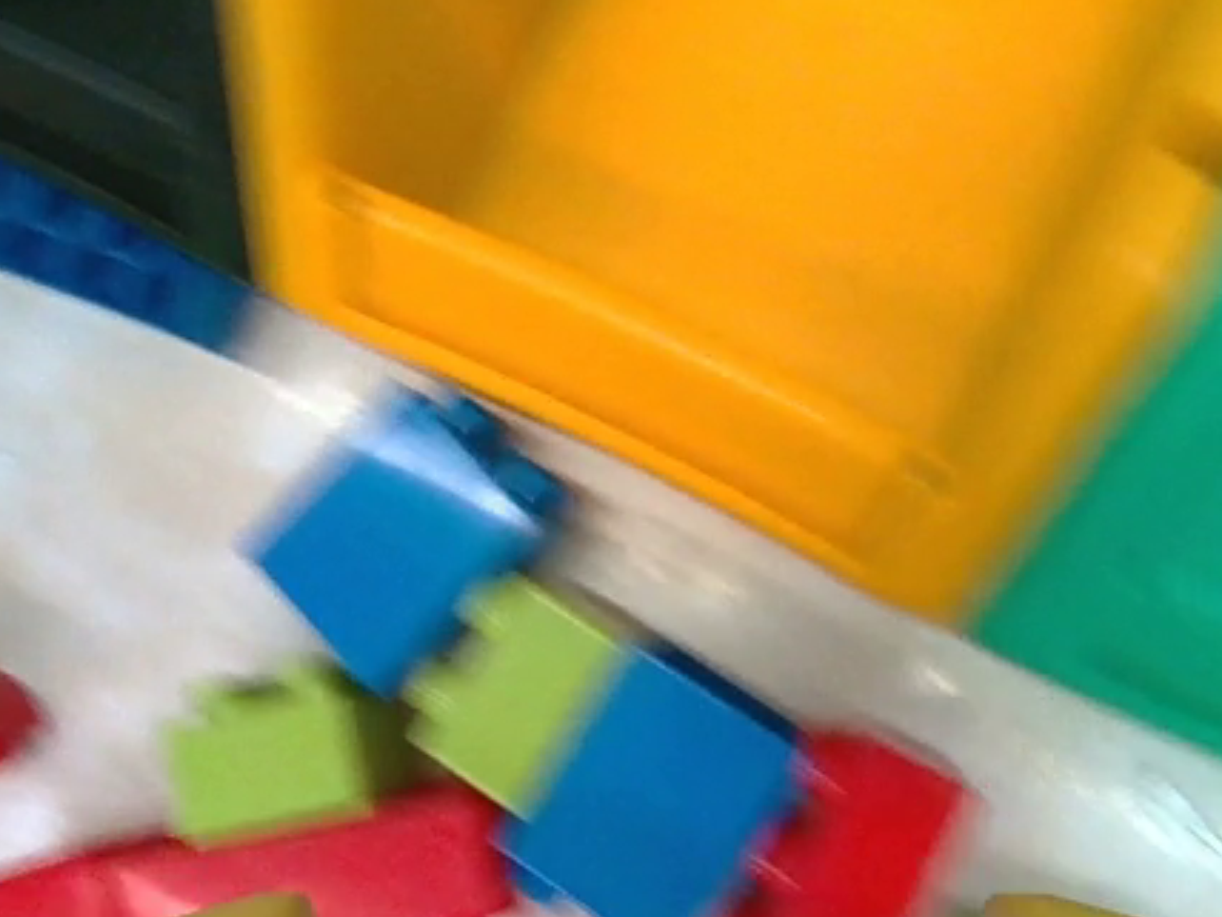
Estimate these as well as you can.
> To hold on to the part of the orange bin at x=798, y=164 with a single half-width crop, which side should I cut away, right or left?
left
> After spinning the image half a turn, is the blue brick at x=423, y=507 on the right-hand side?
yes
